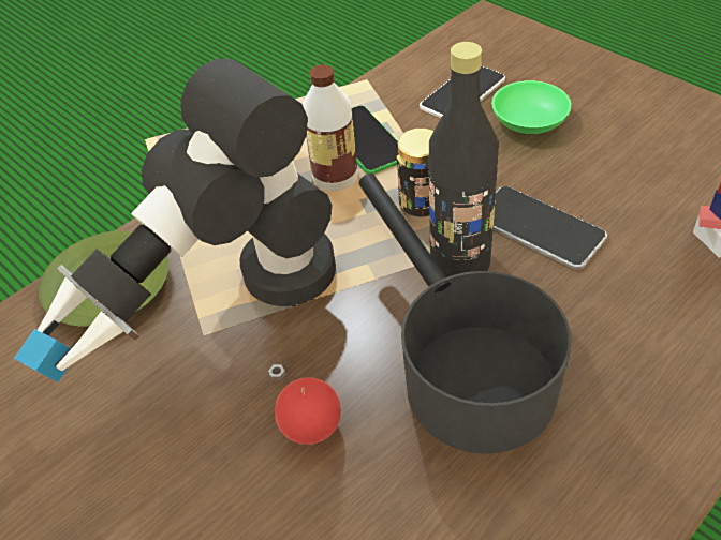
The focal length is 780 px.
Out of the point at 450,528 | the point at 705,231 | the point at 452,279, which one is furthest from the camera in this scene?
the point at 705,231

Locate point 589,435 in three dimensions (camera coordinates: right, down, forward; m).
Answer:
(0.237, 0.172, 0.799)

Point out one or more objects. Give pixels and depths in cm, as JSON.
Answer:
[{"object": "bowl", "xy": [531, 106], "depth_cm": 117.4}, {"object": "pot", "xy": [476, 348], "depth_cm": 88.0}, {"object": "block", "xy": [42, 355], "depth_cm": 76.4}, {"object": "phone", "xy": [546, 228], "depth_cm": 99.3}]

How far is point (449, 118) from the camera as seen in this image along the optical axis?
2.639 ft

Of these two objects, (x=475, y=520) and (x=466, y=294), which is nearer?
(x=475, y=520)

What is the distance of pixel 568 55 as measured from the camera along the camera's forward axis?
1267mm

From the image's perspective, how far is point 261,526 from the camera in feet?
2.501

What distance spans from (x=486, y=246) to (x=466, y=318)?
9.5 centimetres

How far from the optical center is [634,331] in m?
0.883

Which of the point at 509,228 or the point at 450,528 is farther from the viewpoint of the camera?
the point at 509,228

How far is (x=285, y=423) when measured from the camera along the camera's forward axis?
0.784 metres

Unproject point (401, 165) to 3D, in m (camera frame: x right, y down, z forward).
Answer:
(0.052, -0.132, 0.978)

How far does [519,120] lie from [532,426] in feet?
1.771

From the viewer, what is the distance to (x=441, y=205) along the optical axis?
0.871m

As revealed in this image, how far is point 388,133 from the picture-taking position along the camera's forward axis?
1.148m

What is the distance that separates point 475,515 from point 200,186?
1.371 feet

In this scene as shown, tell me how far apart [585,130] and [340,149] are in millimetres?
373

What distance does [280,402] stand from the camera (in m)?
0.793
